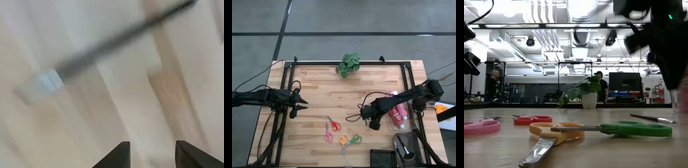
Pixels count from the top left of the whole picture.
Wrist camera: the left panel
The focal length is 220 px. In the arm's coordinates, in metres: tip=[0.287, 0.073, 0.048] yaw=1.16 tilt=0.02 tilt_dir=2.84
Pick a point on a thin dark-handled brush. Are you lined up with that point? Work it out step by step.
Thin dark-handled brush: at (118, 38)
Where the gripper would land: (150, 113)
Gap right in the picture ≈ -0.024 m
Gap up in the picture ≈ 0.054 m
Picture right, in the arm's axes = (cos(yaw), sin(yaw)) = (cos(1.16), sin(1.16)) = (0.399, 0.917)
Picture up, in the arm's axes = (-sin(yaw), cos(yaw)) = (-0.917, 0.399)
Move = gap right × picture right + gap up × picture up = -0.024 × (0.399, 0.917) + 0.054 × (-0.917, 0.399) = (-0.059, 0.000) m
New position = tip + move = (0.287, 0.073) + (-0.059, 0.000) = (0.228, 0.073) m
Distance to move = √((-0.059)² + 0.000²) = 0.059 m
Lined up (within 0.02 m)? 0.059 ≥ 0.02, so no
